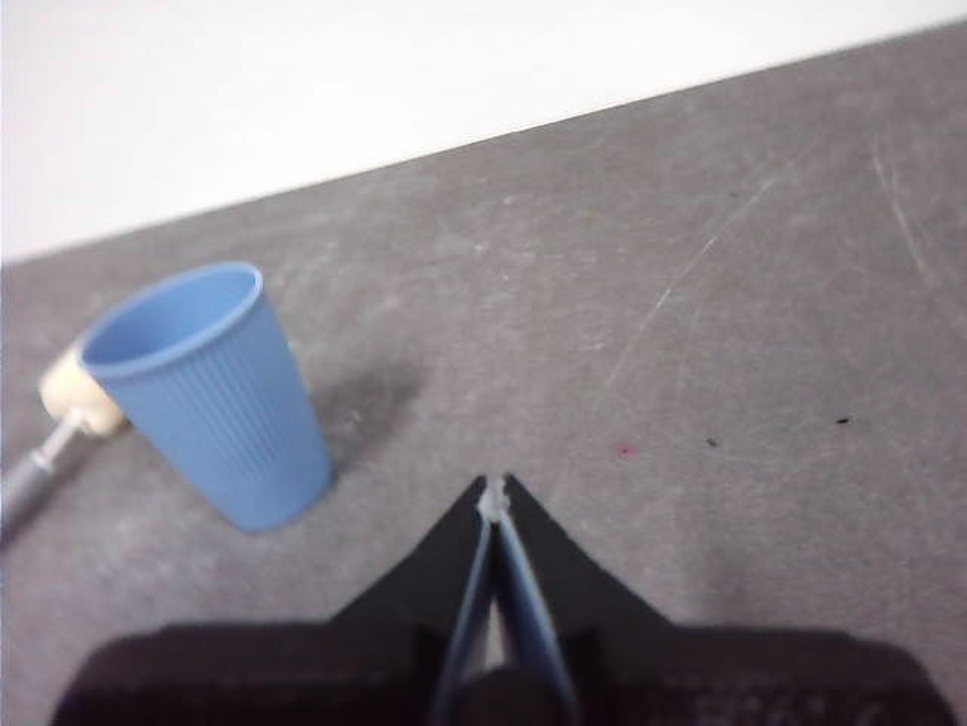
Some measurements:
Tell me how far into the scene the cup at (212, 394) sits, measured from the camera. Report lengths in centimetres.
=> 26.5 centimetres.
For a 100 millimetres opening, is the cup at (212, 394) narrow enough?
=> Yes.
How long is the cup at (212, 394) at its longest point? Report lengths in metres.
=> 0.122 metres.
